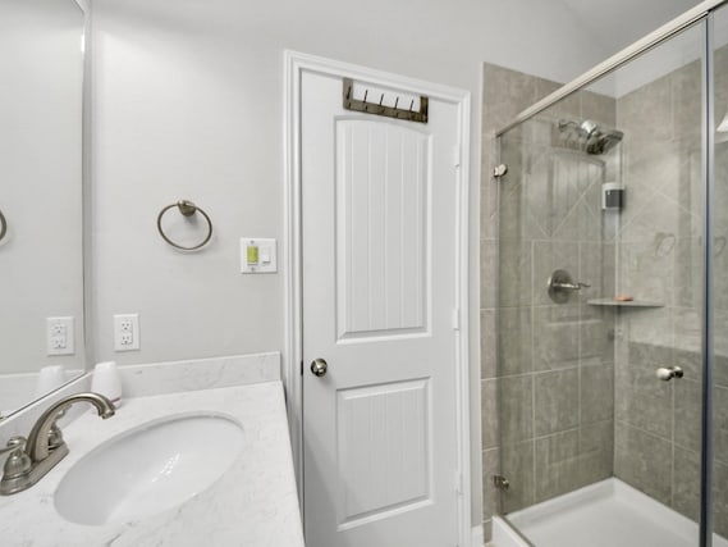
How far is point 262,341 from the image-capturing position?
44.2 inches

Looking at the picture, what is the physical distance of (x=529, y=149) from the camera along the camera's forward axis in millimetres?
1383

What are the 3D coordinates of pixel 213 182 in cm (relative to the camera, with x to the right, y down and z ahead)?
(-53, -32, 107)

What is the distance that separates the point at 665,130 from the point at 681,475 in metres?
1.34

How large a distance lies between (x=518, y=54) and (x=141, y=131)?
66.6 inches

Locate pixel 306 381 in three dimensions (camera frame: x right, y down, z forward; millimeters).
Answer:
(-222, 419, 1169)

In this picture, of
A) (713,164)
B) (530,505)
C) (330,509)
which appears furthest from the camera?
(530,505)

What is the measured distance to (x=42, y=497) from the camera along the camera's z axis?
542 millimetres

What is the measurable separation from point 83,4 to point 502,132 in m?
1.62

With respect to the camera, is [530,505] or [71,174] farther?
[530,505]

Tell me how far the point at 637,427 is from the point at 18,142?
2383 mm

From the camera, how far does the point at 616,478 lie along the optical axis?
1.44 meters

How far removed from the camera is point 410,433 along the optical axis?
51.5 inches

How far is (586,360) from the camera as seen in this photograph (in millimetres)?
1413

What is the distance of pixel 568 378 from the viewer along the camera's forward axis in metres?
1.41

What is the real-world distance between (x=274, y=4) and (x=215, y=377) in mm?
1383

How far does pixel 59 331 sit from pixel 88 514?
510 millimetres

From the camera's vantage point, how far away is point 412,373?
1.30 m

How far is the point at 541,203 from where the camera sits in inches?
54.5

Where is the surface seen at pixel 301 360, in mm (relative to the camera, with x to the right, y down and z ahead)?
(-239, 335, 1153)

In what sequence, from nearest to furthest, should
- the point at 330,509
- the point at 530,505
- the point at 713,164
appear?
the point at 713,164
the point at 330,509
the point at 530,505

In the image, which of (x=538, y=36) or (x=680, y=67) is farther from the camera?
(x=538, y=36)

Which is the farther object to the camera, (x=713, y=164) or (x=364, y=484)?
(x=364, y=484)
